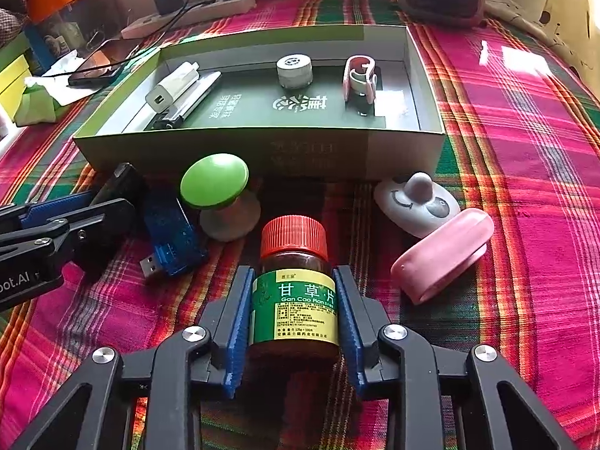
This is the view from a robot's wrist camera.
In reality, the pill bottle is 3 centimeters wide.
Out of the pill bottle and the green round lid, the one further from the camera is the green round lid.
